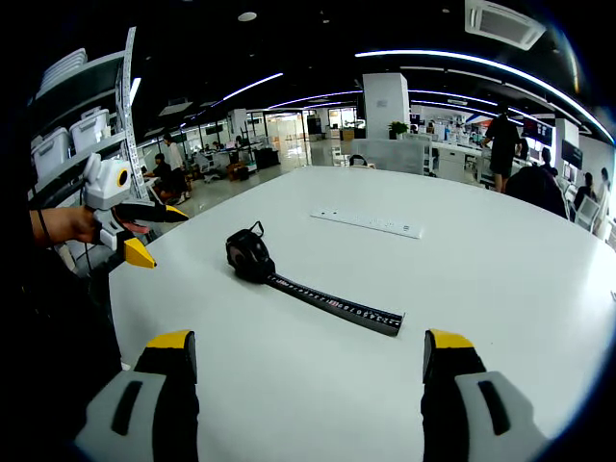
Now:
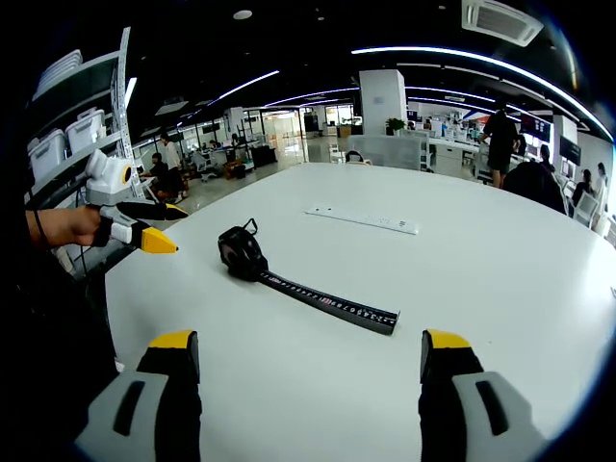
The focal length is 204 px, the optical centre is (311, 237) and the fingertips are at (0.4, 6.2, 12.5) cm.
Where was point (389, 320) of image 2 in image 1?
[394, 322]
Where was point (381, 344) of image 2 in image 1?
[386, 345]
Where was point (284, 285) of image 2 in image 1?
[291, 287]
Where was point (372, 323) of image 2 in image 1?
[378, 325]
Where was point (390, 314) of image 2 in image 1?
[395, 316]
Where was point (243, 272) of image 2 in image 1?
[251, 274]
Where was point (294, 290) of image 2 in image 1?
[301, 292]
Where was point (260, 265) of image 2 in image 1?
[267, 267]
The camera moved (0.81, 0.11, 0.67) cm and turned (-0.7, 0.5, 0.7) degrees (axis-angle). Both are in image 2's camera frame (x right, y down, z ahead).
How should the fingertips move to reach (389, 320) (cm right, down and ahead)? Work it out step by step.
Same point in image 1: (394, 322)
Lens distortion: too large to triangulate
Depth ~ 22.9 cm
Right of the camera ~ 9.8 cm
Down from the camera ~ 10.5 cm
From the fingertips = (right, down, depth) - fingertips = (9.8, 10.5, 22.9) - (0.4, 6.2, 12.5) = (9.4, 4.3, 10.4) cm
Is that point where the fingertips would close? no
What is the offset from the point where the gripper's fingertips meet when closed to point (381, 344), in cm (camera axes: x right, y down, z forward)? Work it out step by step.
Same point in image 1: (386, 345)
Lens distortion: too large to triangulate
Depth ~ 21.5 cm
Right of the camera ~ 8.6 cm
Down from the camera ~ 13.1 cm
From the fingertips = (right, down, depth) - fingertips = (8.6, 13.1, 21.5) - (0.4, 6.2, 12.5) = (8.2, 6.9, 9.0) cm
Is that point where the fingertips would close? no
